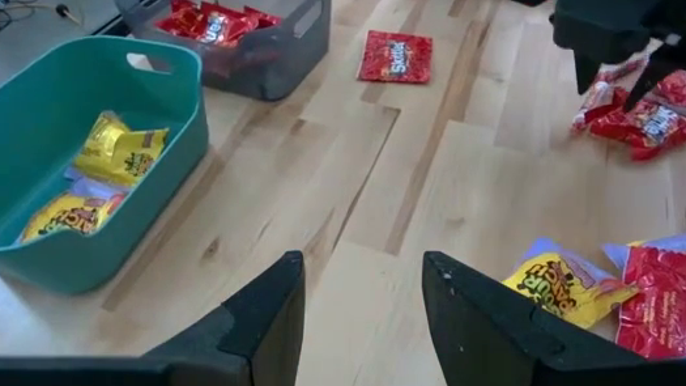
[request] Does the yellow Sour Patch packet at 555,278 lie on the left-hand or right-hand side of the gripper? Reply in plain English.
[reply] With the gripper as reference, the yellow Sour Patch packet at 555,278 sits to the right.
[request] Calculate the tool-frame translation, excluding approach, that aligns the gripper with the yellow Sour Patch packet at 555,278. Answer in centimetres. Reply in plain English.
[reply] Aligning the claw with the yellow Sour Patch packet at 555,278 in the end effector's frame takes 13 centimetres to the right and 8 centimetres down.
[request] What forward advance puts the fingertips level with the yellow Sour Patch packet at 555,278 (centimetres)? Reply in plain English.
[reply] The forward distance from the fingertips along the gripper's pointing direction to the yellow Sour Patch packet at 555,278 is 13 centimetres.
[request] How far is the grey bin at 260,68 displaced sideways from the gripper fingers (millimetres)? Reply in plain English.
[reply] I need to move sideways to line up with the grey bin at 260,68, and the move is 72 millimetres to the left.
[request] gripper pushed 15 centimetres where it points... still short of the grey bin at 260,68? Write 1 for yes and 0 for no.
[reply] 1
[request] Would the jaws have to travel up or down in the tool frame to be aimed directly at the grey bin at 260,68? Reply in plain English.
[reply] In the gripper's own frame, pointing straight at the grey bin at 260,68 requires the gripper to move up.
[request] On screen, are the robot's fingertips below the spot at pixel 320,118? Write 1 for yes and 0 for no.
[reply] 1.
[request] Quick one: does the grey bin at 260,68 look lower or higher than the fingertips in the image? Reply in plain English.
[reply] The grey bin at 260,68 is higher in the image.
